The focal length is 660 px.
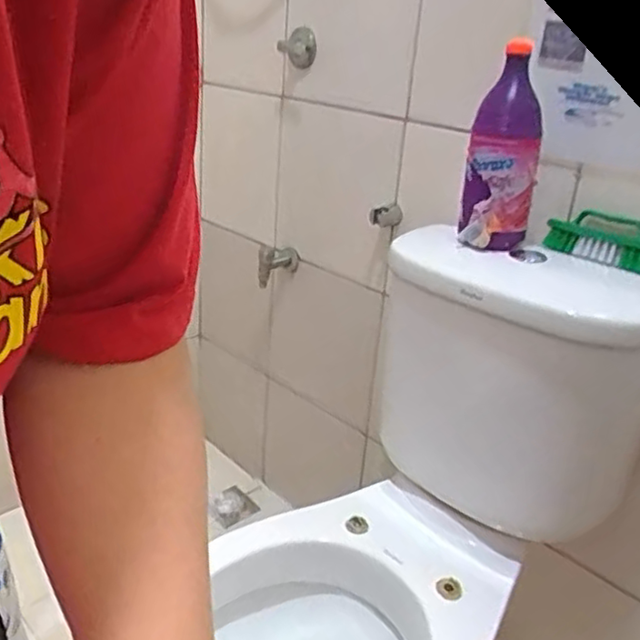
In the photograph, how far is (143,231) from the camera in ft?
0.916

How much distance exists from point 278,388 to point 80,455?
3.614ft

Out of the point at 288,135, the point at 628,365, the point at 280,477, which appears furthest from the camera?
the point at 280,477

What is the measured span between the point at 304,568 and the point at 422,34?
753 mm

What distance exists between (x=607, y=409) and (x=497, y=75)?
41.9 cm

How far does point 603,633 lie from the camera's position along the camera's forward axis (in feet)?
3.326

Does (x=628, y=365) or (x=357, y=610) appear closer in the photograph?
(x=628, y=365)

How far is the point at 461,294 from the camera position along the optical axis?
74.2cm

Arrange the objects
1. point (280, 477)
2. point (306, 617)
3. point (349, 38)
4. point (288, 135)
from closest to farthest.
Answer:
point (306, 617) → point (349, 38) → point (288, 135) → point (280, 477)

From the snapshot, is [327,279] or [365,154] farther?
[327,279]

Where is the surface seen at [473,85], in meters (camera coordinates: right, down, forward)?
(0.188, -0.289, 0.806)

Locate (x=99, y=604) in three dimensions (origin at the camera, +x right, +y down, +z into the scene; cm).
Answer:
(-8.9, 11.4, 26.4)

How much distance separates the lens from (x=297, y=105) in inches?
44.37

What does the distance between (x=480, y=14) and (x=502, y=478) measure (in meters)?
0.571

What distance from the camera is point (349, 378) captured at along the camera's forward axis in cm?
120.1

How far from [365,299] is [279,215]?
0.809 ft

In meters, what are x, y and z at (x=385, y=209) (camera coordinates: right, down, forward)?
(0.101, -0.170, 1.010)

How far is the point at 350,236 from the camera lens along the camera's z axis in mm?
1096

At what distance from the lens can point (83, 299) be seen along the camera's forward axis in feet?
0.917

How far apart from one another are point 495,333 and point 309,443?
2.496 ft

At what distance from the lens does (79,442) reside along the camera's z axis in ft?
0.919

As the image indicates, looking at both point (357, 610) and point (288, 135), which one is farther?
point (288, 135)

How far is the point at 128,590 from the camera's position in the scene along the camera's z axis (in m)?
0.264
